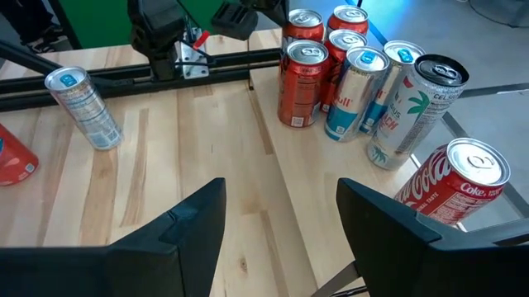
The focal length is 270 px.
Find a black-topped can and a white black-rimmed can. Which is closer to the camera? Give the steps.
Black-topped can: at (432, 86), depth ≈ 26.7 cm
White black-rimmed can: at (69, 83), depth ≈ 35.7 cm
Compare the depths: 26.7 < 35.7
Closer: black-topped can
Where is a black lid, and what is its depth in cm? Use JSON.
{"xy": [438, 68], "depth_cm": 27.9}
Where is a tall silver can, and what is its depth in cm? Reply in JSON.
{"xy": [402, 52], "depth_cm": 33.3}
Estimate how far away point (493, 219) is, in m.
1.254
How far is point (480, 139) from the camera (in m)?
1.570
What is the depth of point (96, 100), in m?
0.390
